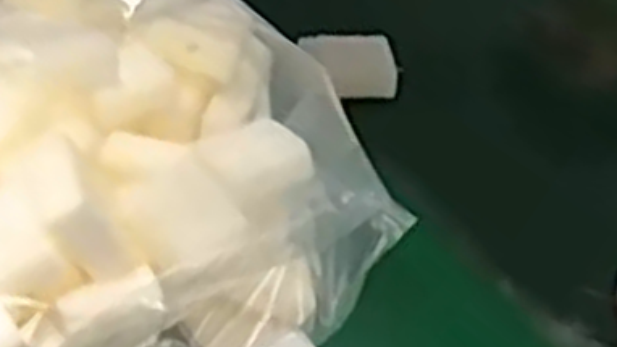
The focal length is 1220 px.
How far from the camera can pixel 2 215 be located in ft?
1.330

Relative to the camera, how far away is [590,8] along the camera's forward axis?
1.312 metres

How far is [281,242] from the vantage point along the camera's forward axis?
17.71 inches

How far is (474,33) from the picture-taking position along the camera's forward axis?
4.415 ft

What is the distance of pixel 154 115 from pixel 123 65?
24mm

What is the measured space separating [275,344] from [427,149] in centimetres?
93.8

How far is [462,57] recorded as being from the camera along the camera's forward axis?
4.439ft

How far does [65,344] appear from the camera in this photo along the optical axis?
1.323 ft

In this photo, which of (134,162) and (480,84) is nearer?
(134,162)

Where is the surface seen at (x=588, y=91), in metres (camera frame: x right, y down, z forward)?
(0.297, -0.088, 1.332)

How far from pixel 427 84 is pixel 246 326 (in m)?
0.933

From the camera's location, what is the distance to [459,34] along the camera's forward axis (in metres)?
1.353

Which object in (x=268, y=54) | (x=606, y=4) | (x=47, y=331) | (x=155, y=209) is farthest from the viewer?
(x=606, y=4)

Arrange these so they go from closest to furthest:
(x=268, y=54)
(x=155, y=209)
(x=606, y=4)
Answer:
(x=155, y=209) → (x=268, y=54) → (x=606, y=4)

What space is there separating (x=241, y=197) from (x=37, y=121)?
8.1 centimetres

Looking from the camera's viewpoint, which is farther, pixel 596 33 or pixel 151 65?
pixel 596 33

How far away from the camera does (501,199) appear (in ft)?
4.551

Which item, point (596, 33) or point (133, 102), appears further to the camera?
point (596, 33)

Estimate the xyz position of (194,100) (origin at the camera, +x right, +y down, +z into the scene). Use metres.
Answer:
(-0.046, -0.030, 0.495)

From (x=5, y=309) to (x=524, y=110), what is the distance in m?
1.045

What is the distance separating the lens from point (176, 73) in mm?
487

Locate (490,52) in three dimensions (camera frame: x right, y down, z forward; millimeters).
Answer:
(195, -131, 1339)
